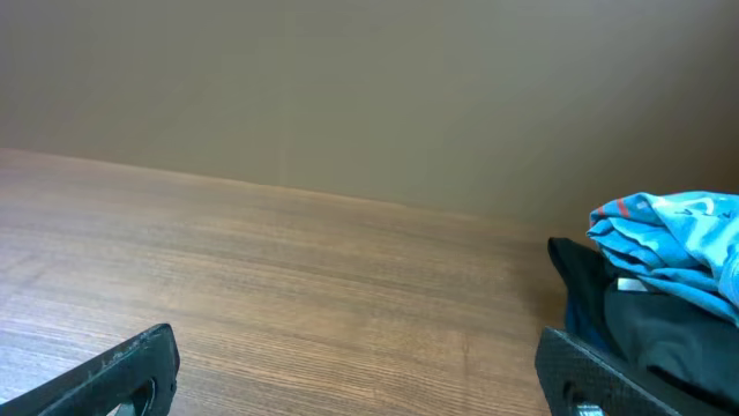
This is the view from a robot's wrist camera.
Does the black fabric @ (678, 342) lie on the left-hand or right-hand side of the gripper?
Confirmed: right.

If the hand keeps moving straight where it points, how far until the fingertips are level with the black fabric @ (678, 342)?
Around 11.9cm to go.

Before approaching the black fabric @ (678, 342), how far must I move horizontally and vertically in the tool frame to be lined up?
It's 20.9cm right and 11.5cm down.

